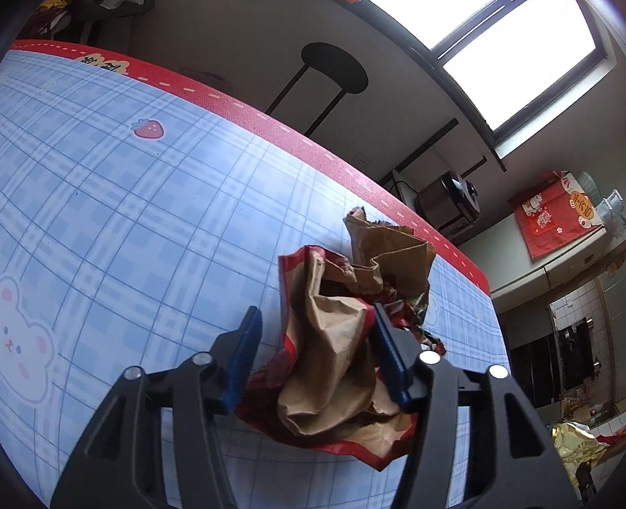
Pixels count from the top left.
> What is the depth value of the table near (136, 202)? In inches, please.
4.5 inches
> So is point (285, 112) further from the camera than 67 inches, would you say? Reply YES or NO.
NO
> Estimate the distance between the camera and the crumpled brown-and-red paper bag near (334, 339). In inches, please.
3.3 inches
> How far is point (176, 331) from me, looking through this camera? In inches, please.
4.0 inches
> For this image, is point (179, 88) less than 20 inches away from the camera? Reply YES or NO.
YES
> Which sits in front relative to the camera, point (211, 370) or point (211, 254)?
point (211, 370)
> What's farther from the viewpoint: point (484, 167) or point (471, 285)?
point (484, 167)
